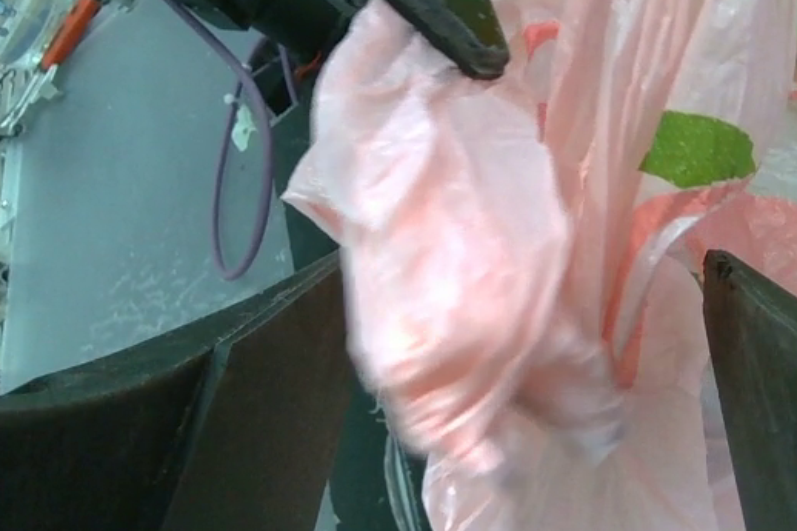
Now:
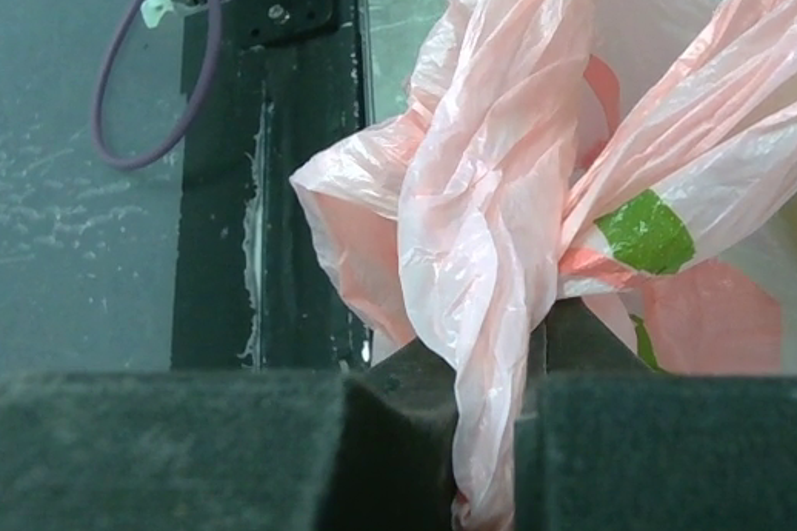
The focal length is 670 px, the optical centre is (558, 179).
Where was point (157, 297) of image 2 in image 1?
hidden
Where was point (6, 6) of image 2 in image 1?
[138, 171]
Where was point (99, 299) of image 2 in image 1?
hidden
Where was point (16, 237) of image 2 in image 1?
hidden
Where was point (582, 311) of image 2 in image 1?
on the gripper
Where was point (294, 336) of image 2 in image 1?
hidden
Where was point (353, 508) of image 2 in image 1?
on the gripper
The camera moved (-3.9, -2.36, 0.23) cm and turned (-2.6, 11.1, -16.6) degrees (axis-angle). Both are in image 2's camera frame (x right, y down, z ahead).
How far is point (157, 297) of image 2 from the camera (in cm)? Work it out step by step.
In image 1: hidden, so can't triangulate
Estimated depth ~ 38.3 cm
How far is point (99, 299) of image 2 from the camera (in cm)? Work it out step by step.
In image 1: hidden, so can't triangulate
Estimated depth ~ 39.2 cm
